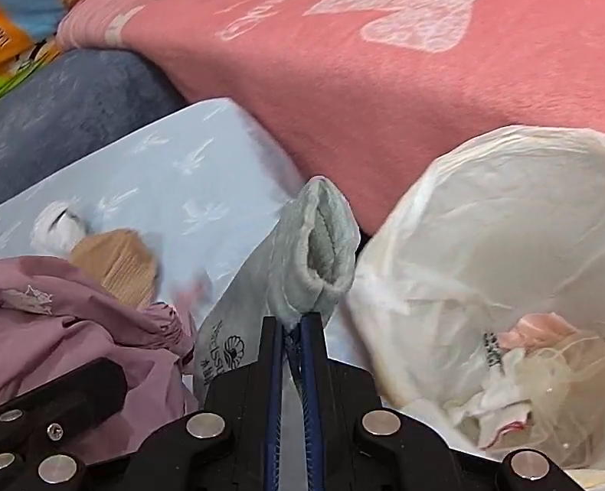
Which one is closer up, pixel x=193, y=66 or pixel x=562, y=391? Pixel x=562, y=391.
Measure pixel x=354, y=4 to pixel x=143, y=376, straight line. Approx. 49 cm.
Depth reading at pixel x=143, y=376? Approx. 15 cm.
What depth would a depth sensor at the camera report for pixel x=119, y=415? Approx. 14 cm.
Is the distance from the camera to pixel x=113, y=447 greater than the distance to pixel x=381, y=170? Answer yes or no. No.
